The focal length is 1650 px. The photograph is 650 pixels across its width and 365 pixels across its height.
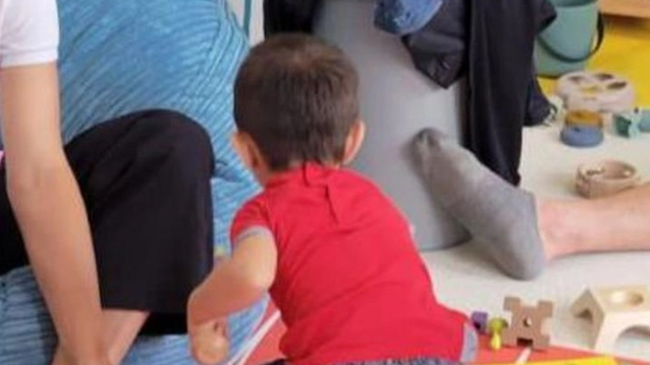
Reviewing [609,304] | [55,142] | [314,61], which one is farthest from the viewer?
[609,304]

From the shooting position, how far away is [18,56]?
5.93 feet

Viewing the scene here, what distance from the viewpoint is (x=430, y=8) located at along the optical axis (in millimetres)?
2331

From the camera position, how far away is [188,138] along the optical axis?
74.1 inches

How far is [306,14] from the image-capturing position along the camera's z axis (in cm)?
244

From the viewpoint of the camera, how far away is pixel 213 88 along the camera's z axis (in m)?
2.21

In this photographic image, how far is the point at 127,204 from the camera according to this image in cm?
187

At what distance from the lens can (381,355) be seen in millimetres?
1567

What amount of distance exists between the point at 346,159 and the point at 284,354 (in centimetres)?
20

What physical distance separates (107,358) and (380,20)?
74 centimetres

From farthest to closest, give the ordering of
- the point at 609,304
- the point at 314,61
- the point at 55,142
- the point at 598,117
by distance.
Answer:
the point at 598,117, the point at 609,304, the point at 55,142, the point at 314,61

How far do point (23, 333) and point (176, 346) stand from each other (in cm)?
21

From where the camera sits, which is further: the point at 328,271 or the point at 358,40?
the point at 358,40

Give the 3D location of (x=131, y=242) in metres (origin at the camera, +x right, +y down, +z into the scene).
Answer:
(-0.22, 0.07, 1.85)

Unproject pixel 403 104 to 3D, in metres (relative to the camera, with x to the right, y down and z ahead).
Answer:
(0.11, -0.11, 2.42)

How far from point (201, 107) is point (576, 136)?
2.88 feet

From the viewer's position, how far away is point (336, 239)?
5.06 ft

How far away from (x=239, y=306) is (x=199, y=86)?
698 mm

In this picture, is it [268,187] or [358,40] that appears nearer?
[268,187]

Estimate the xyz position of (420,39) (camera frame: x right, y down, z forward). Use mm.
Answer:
(135, -203, 2367)

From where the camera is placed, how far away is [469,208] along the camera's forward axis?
7.80 ft

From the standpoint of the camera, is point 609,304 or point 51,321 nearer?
point 51,321

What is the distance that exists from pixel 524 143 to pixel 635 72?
1.54 ft
